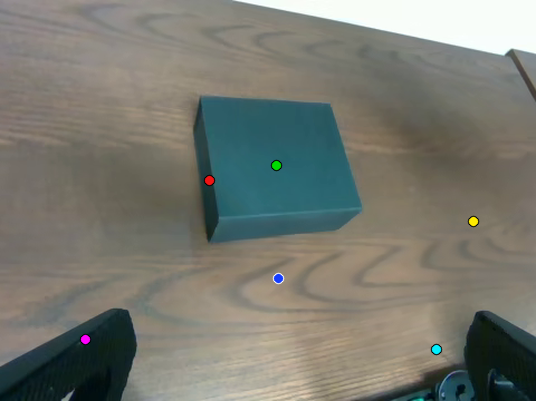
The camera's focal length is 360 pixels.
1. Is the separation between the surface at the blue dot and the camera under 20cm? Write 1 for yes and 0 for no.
0
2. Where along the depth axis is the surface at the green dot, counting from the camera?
approx. 48.2cm
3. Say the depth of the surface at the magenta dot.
approx. 7.9cm
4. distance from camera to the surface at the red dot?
approx. 46.7cm
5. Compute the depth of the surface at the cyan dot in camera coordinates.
approx. 53.0cm
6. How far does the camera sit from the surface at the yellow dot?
approx. 66.7cm
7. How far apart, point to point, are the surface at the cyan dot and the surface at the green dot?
approx. 37.1cm
